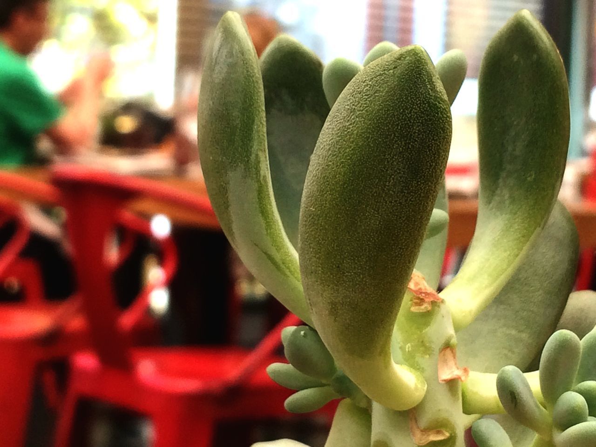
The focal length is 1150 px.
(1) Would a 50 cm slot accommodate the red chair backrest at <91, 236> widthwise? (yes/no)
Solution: Yes
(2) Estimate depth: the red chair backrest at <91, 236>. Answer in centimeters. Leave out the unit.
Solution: 237
